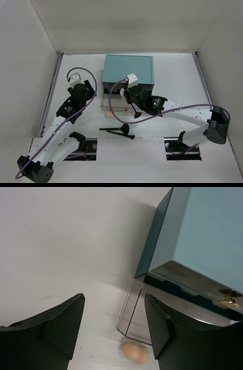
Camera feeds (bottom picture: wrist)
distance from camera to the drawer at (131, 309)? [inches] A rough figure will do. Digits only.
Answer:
14
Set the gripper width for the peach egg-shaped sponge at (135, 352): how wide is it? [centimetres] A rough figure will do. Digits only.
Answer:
3
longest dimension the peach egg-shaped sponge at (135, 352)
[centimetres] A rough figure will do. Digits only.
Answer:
6
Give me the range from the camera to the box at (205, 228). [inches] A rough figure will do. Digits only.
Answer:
10
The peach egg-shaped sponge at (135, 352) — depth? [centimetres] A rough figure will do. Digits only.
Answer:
31
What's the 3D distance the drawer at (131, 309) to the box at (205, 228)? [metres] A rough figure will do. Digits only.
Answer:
0.22
